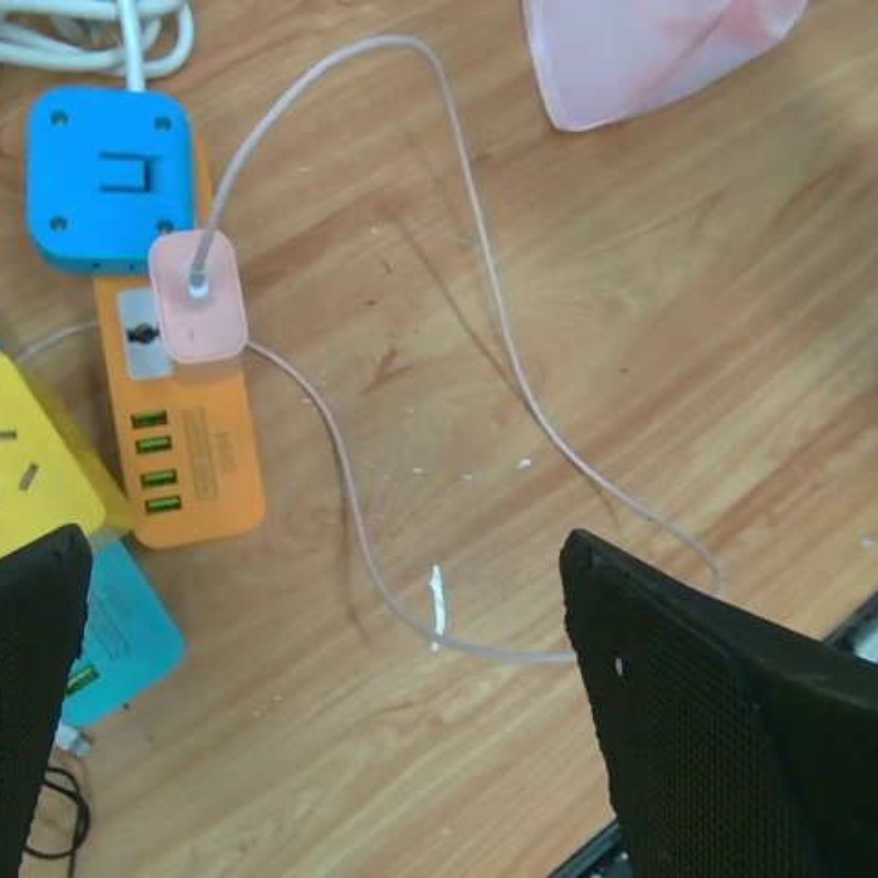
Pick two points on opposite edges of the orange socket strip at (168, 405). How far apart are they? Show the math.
Real size ≈ 4.7 cm
Edge pixels: (115, 414), (245, 394)
Apparent size = √((245 - 115)² + (414 - 394)²) = 132 px
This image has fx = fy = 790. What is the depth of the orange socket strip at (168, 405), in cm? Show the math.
Depth = focal length · real size / apparent size = 790 · 4.7 / 132 = 28.1 cm
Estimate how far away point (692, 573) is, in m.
0.339
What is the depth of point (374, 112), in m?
0.356
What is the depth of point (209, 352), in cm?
24.9
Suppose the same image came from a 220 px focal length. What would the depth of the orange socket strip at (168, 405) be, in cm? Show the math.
Depth = focal length · real size / apparent size = 220 · 4.7 / 132 = 7.8 cm
